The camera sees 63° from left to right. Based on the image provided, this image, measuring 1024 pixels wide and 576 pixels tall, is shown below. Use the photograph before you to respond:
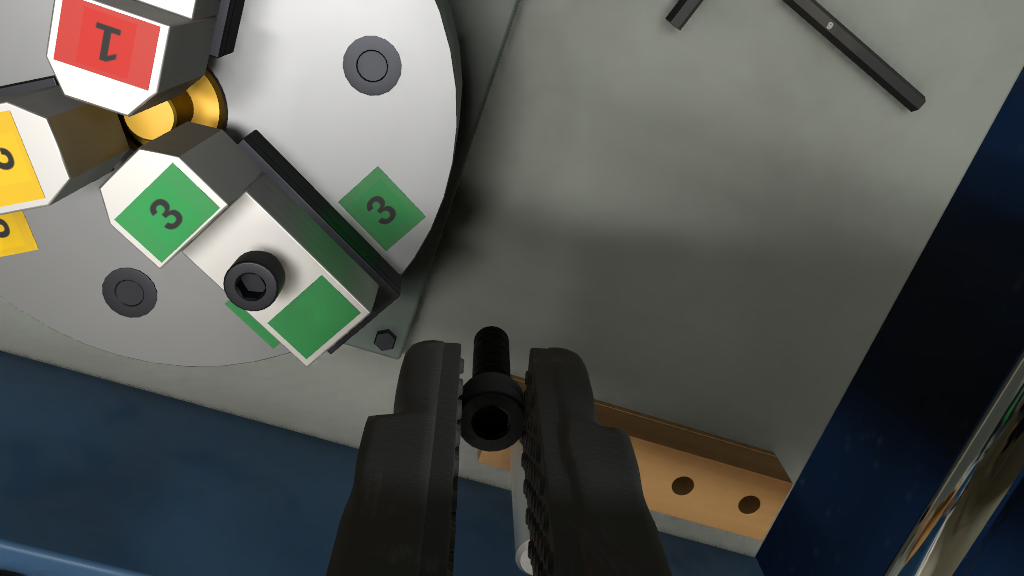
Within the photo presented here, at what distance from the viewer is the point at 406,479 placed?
0.114 meters

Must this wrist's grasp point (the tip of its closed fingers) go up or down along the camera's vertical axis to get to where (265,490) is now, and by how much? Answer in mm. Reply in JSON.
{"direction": "down", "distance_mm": 55}

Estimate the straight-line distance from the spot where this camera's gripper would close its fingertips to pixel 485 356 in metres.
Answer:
0.013

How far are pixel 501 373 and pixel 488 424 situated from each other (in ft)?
0.034

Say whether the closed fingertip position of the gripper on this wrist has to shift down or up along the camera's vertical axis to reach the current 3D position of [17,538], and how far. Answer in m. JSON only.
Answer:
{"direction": "down", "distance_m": 0.055}

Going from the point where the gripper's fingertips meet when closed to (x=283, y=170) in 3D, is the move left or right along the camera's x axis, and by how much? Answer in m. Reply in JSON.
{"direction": "left", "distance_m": 0.059}

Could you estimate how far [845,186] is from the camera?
0.319m

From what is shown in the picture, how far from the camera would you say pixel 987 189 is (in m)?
0.443

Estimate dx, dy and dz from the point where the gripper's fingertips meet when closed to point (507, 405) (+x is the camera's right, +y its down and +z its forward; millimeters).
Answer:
(3, 2, -8)

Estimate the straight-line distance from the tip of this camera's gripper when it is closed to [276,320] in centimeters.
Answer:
8.0

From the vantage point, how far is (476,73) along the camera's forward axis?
289 mm

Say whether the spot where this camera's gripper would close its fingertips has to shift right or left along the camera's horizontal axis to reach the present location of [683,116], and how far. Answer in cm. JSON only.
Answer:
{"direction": "right", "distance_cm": 6.7}

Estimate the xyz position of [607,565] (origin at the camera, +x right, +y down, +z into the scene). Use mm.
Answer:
(12, 33, 100)

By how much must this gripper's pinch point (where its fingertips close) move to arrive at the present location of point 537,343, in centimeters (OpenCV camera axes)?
(1.4, 0.3, 17.6)

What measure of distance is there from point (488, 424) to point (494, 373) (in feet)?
0.033

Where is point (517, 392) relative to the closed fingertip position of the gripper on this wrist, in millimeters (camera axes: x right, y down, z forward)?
(5, 0, -5)

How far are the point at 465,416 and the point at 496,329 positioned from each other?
0.035 meters

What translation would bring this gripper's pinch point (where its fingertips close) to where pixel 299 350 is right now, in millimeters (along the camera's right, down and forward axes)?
(-52, -3, 57)

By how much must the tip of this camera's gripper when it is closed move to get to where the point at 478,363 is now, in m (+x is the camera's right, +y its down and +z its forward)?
(-0.003, -0.004, 0.011)

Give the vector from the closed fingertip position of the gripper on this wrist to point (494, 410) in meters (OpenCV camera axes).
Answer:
(0.000, 0.004, -0.002)
